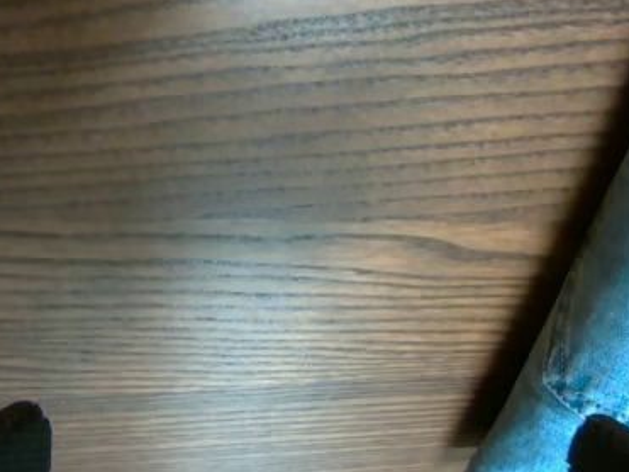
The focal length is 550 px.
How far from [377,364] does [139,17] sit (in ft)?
0.491

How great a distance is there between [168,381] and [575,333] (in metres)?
0.150

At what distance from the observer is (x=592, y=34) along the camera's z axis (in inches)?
6.67

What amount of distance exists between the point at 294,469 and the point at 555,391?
0.115 meters

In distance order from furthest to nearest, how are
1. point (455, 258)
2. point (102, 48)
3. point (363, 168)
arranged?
point (455, 258), point (363, 168), point (102, 48)

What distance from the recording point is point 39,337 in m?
0.186

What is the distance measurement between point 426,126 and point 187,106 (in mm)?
74

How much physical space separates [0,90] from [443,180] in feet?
0.442

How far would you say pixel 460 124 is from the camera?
0.176m

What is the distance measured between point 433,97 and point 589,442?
4.37 inches

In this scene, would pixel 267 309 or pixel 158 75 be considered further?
pixel 267 309

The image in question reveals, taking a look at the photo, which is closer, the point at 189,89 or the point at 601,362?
the point at 189,89

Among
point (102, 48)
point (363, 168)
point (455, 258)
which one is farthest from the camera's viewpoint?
point (455, 258)

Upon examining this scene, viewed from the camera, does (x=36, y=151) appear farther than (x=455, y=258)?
No

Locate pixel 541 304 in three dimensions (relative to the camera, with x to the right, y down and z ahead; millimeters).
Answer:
(91, 28, 220)

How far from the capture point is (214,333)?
0.651ft

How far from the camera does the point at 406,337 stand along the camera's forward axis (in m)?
0.215

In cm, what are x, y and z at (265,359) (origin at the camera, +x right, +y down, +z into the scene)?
(-1.9, 4.7, 20.8)

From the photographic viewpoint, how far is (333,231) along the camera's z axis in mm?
187

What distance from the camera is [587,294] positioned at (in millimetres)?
193

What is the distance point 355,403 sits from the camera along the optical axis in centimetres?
22.8

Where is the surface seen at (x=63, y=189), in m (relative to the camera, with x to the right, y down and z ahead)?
(-0.075, -0.014, 0.164)

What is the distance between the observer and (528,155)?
186 millimetres
